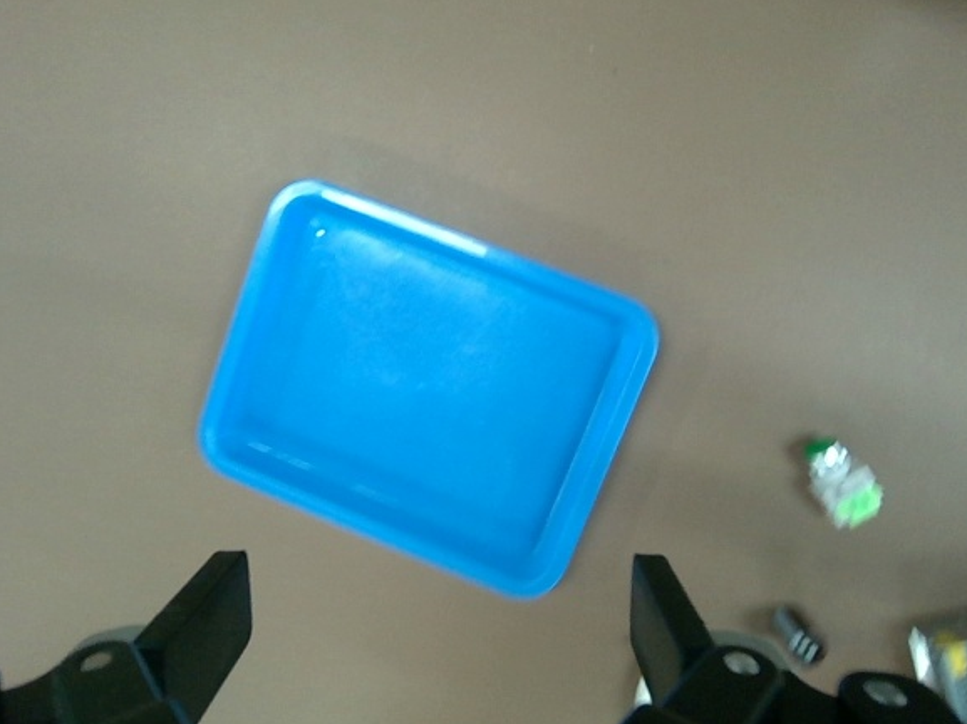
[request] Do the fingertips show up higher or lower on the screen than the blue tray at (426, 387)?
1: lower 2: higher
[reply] 1: lower
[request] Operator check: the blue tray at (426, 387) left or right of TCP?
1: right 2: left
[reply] 2: left
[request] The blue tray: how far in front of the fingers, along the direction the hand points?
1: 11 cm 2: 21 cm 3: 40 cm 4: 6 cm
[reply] 3: 40 cm
